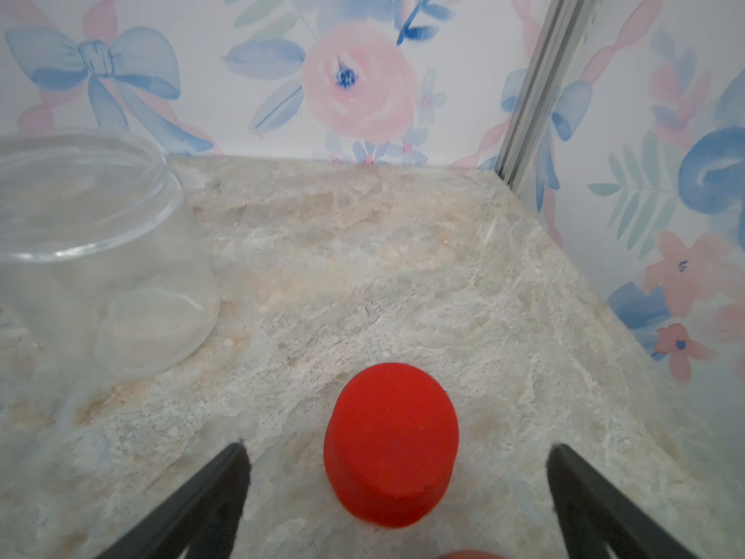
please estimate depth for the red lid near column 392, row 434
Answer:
From where the picture was taken, the red lid near column 392, row 434 is about 6.0 inches away.
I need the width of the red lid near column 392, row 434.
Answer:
For the red lid near column 392, row 434, the width is 2.4 inches.
